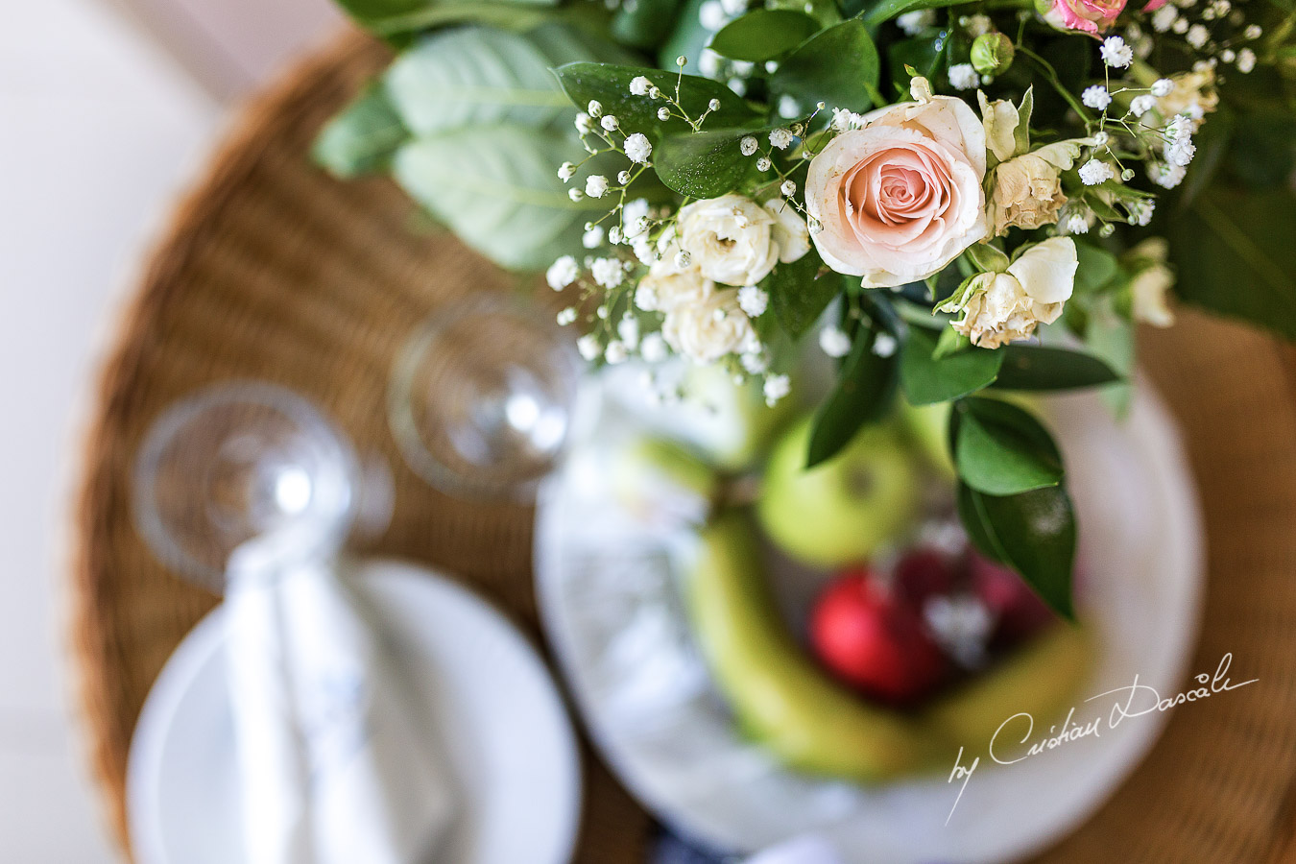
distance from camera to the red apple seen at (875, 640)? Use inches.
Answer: 17.9 inches
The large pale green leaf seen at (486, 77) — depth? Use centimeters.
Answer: 37.5 centimeters
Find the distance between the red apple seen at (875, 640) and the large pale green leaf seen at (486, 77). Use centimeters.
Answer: 26.8 centimeters
